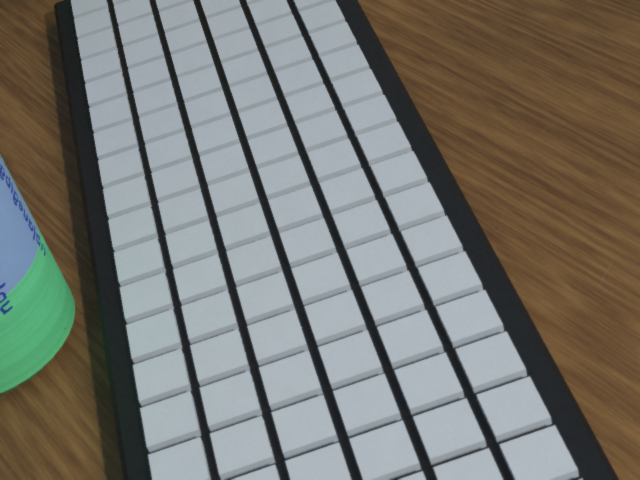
[request] What depth would a depth sensor at the camera report for the surface at (489,286)? No need to be exact.
[reply] roughly 38 centimeters
[request] Distance from camera to the surface at (356,310): does it exceed 20 centimeters?
[reply] yes
[request] How far do you reckon the surface at (356,310) is from the surface at (487,253)? No need to be exact.
[reply] roughly 5 centimeters
